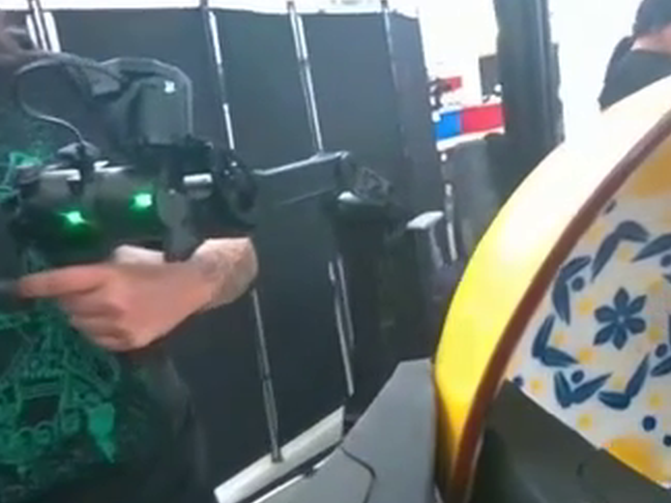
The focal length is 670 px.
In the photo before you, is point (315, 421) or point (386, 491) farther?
point (315, 421)

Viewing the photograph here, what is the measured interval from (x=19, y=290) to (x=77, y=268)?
4.7 cm

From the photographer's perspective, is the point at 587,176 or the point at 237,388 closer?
the point at 587,176

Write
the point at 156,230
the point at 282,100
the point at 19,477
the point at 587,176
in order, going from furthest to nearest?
the point at 282,100 > the point at 19,477 > the point at 156,230 > the point at 587,176

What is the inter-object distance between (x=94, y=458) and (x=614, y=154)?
0.66 metres

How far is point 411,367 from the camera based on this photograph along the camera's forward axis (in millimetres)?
98

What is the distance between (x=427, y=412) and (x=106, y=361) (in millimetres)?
628

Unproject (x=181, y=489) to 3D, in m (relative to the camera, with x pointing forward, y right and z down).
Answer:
(0.717, -0.166, 0.257)

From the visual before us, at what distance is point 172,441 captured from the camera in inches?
27.93

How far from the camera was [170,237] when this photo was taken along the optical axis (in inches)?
20.41

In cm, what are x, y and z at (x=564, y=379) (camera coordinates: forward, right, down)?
(13.2, 4.7, 2.6)

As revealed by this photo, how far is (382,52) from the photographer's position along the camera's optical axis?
2.14m

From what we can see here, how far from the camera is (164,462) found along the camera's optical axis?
69.9 cm

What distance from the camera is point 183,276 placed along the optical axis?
0.58 metres

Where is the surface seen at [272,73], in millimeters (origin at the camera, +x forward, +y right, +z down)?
(1866, -169, -484)

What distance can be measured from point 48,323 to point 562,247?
62.4 cm

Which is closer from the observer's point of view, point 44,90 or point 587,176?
point 587,176

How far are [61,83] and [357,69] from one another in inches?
59.83

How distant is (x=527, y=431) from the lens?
0.248 ft

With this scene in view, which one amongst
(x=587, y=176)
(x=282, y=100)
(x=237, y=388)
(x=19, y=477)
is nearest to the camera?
(x=587, y=176)

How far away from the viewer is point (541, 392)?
130 mm

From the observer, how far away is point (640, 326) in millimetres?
137
